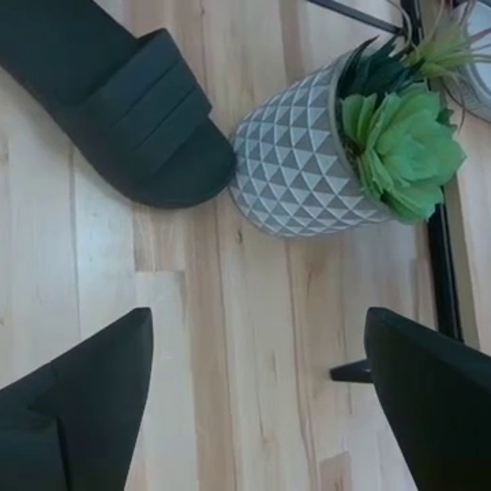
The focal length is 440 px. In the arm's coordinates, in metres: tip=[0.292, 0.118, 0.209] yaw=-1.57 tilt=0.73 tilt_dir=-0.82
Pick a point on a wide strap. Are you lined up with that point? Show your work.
Wide strap: pixel (139, 116)
Spot straight below the gripper: (50, 305)
Offset right in the picture ≈ 0.041 m
Offset up in the picture ≈ 0.125 m
Picture right, in the arm's axes = (cos(yaw), sin(yaw)) = (cos(-1.57), sin(-1.57)) = (0.001, -1.000)
Picture up, in the arm's axes = (-sin(yaw), cos(yaw)) = (1.000, 0.001)
Move = offset right × picture right + offset up × picture up = 0.041 × (0.001, -1.000) + 0.125 × (1.000, 0.001) = (0.125, -0.041) m
New position = tip + move = (0.292, 0.118) + (0.125, -0.041) = (0.417, 0.077) m
Distance to move = √(0.125² + (-0.041)²) = 0.132 m
Lined up (within 0.02 m)? 0.132 ≥ 0.02, so no
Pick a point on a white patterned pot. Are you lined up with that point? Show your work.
White patterned pot: pixel (300, 198)
Spot straight below the gripper: (50, 305)
Offset right in the picture ≈ 0.165 m
Offset up in the picture ≈ 0.081 m
Picture right, in the arm's axes = (cos(yaw), sin(yaw)) = (cos(-1.57), sin(-1.57)) = (0.001, -1.000)
Picture up, in the arm's axes = (-sin(yaw), cos(yaw)) = (1.000, 0.001)
Move = offset right × picture right + offset up × picture up = 0.165 × (0.001, -1.000) + 0.081 × (1.000, 0.001) = (0.081, -0.165) m
New position = tip + move = (0.292, 0.118) + (0.081, -0.165) = (0.373, -0.047) m
Distance to move = √(0.081² + (-0.165)²) = 0.184 m
Lined up (within 0.02 m)? 0.184 ≥ 0.02, so no
